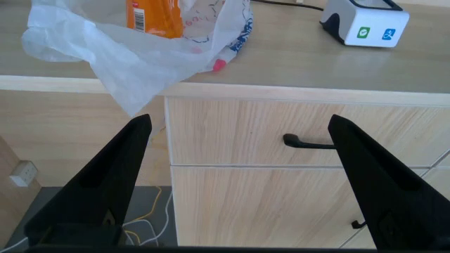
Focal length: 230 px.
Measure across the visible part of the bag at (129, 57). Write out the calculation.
True size ≈ 19.8 cm
Edge pixels: (37, 57), (233, 57)
Size in the image = 233 - 37 = 196 px
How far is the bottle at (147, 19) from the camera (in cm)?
26.8
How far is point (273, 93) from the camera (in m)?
0.271
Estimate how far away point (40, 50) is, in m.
0.194
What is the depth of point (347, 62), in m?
0.335
